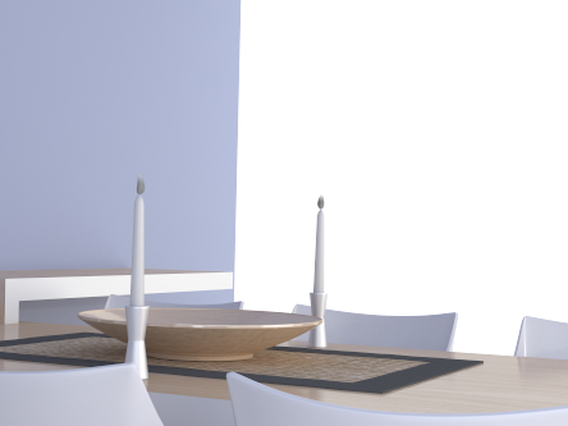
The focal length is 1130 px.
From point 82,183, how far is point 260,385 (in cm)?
281

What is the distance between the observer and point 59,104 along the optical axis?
3.94m

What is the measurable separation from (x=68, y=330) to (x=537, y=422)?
1799mm

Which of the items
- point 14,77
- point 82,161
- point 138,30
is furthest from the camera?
point 138,30

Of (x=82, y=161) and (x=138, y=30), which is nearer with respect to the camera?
(x=82, y=161)

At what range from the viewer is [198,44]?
4825mm

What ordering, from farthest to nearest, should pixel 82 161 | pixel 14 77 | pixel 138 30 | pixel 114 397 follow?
pixel 138 30
pixel 82 161
pixel 14 77
pixel 114 397

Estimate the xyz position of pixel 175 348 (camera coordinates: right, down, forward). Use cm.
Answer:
(-20, 26, 212)

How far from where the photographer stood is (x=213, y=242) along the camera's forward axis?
16.2 ft

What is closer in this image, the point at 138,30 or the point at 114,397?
the point at 114,397

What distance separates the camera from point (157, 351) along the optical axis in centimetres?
217

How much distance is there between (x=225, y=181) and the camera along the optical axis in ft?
16.6

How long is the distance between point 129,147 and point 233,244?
0.94m

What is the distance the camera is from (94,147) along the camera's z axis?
4134 mm

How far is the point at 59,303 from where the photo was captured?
3.94 m

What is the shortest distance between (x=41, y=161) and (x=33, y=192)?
11 centimetres

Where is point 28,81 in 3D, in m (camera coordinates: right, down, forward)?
(-0.86, -0.44, 3.79)

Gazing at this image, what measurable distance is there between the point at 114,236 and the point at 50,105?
0.61m

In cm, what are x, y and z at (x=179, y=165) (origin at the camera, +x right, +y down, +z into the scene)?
(-43, -20, 469)

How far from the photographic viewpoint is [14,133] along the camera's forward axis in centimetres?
372

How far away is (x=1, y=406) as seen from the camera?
1.49 m

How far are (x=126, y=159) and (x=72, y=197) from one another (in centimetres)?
38
